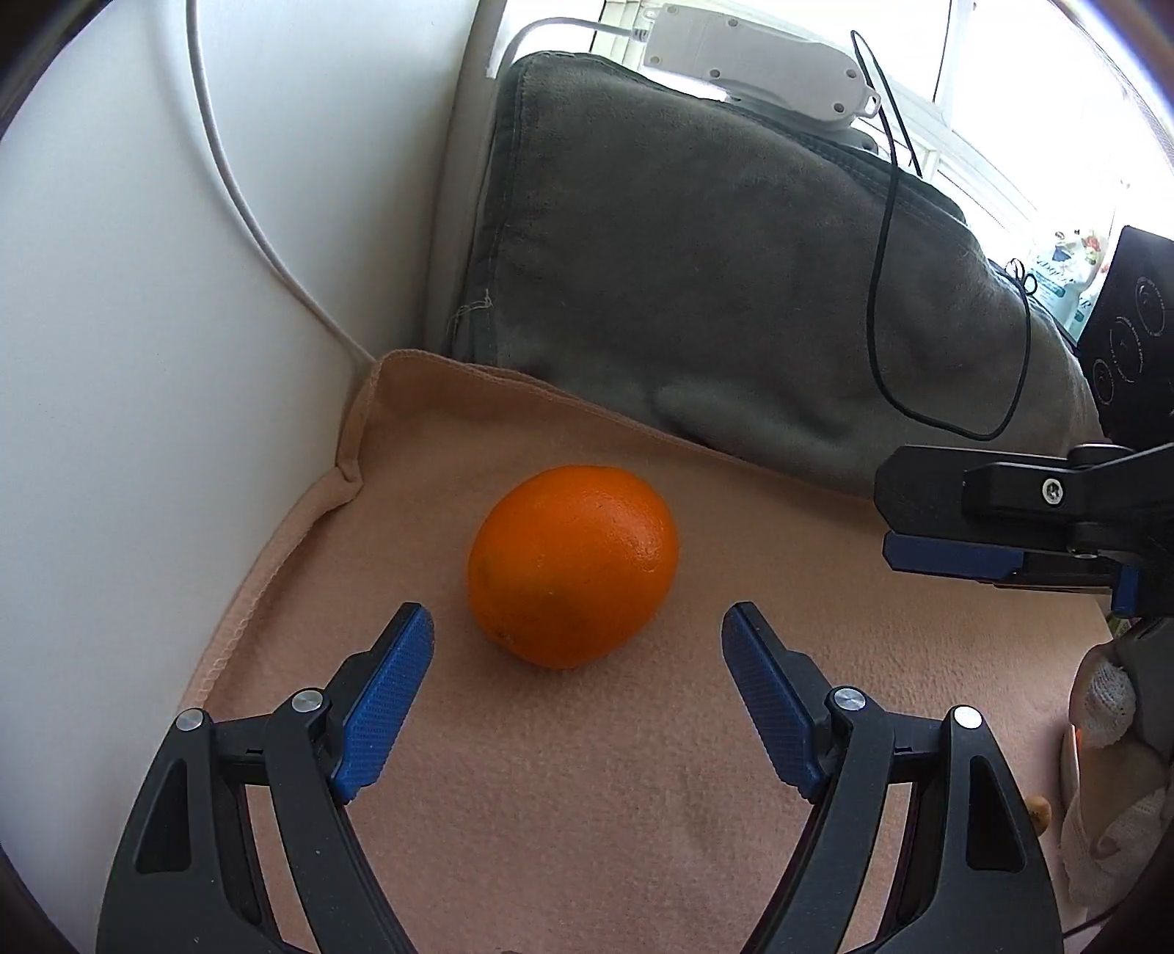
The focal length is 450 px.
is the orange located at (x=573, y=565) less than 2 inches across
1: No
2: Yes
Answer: 1: No
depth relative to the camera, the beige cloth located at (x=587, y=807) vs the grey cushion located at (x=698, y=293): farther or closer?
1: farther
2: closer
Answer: 2: closer
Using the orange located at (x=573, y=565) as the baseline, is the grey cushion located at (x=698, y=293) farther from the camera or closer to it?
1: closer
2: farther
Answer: 2: farther
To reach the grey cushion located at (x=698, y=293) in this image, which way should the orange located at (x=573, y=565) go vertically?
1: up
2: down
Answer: 1: up
